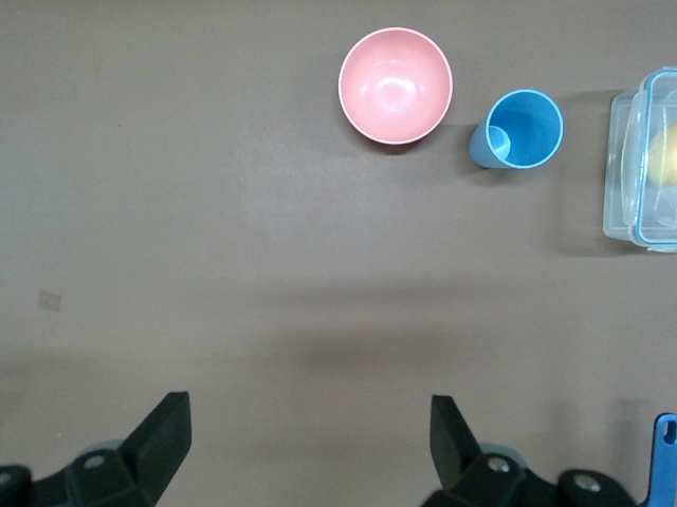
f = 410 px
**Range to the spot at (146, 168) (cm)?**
54.8 cm

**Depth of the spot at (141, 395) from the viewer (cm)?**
57.4 cm

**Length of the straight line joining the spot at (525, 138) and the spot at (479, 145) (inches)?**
2.6 in

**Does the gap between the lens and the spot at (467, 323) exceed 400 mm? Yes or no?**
yes

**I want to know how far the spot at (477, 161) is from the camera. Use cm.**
53.4 cm

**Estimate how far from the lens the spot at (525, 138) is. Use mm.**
505 mm

